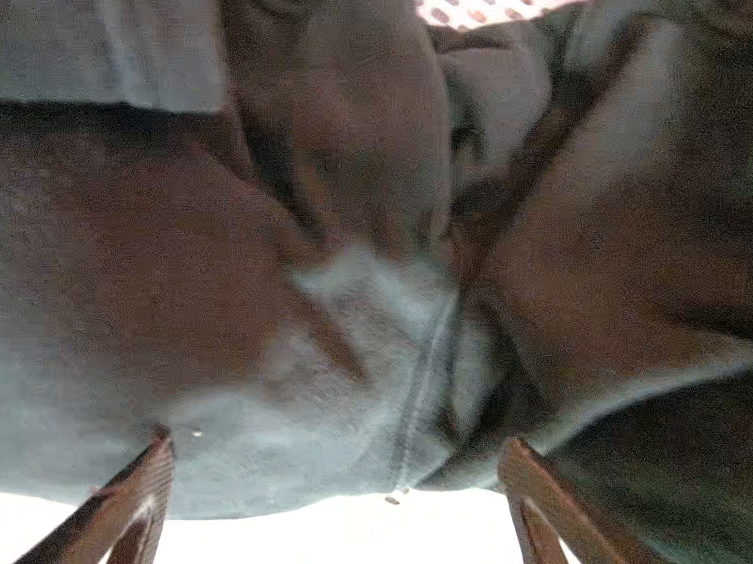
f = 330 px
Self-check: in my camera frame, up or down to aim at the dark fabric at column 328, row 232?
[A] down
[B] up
[B] up
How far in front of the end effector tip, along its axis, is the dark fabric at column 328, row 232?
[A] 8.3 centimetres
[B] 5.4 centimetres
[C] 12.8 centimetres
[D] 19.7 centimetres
[B] 5.4 centimetres
